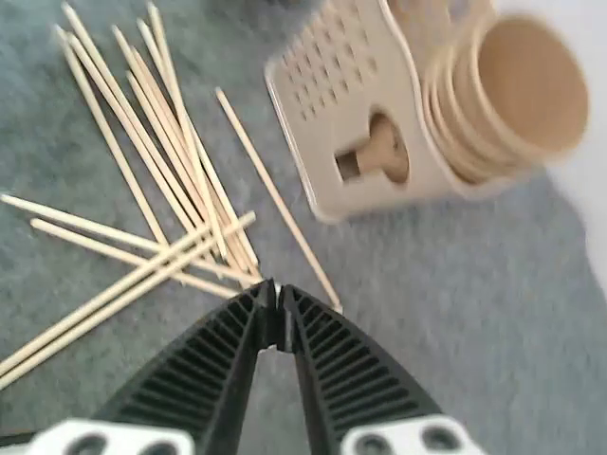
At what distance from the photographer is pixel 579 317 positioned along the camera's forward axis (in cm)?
49.2

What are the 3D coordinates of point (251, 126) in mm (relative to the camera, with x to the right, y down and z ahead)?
(-38, -76, 341)

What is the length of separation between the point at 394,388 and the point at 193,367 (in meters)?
0.043

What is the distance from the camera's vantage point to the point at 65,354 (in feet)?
0.885

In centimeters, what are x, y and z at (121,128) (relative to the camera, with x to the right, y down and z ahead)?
(-12.3, -6.6, 30.1)

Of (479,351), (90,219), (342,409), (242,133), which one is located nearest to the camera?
(342,409)

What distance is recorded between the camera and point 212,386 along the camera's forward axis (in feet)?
0.298

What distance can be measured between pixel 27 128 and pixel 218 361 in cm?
25.4

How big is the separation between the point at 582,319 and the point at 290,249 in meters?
0.374

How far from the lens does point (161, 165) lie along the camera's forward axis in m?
0.306

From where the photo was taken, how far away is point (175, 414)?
8.3cm

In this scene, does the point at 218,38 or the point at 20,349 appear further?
the point at 218,38

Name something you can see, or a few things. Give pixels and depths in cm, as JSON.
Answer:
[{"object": "beige perforated plastic basket", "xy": [332, 103], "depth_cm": 28.3}, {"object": "single thin wooden chopstick", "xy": [276, 198], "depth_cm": 34.2}, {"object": "grey carpet", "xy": [454, 312], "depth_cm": 41.0}]

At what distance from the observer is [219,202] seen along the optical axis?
0.321 meters

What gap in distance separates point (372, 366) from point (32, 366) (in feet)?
0.812

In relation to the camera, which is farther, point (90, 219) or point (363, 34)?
point (90, 219)

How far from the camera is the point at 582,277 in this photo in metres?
0.501

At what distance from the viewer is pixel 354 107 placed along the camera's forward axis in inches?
10.43
